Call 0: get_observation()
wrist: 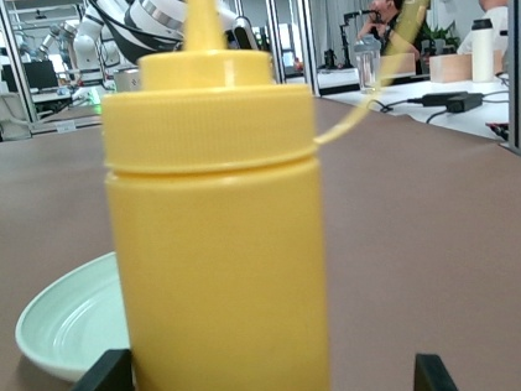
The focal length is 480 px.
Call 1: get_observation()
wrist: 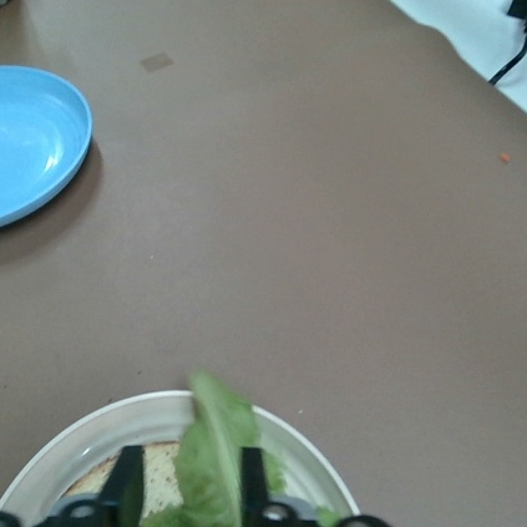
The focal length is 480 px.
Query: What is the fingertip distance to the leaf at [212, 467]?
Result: 79 mm
